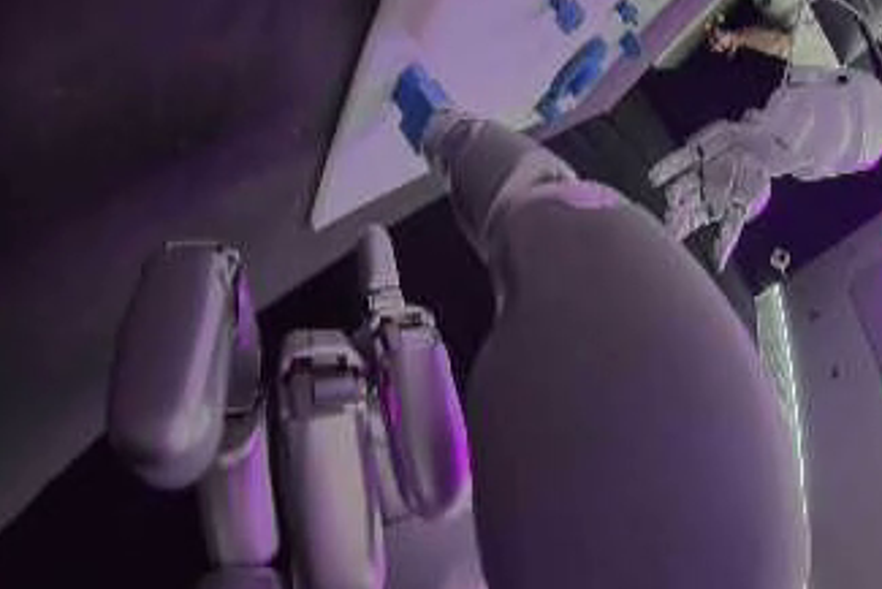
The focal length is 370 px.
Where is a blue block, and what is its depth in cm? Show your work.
Position in the image: (419, 93)
Endpoints: (400, 123), (439, 84)
Apparent size = √((439 - 400)² + (123 - 84)²) = 55 px
Physical size ≈ 2.0 cm
Depth = focal length × physical size / apparent size = 370 × 2.0 / 55 = 13.5 cm
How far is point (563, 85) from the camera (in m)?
0.29
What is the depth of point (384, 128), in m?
0.16
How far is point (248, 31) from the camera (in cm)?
7.9
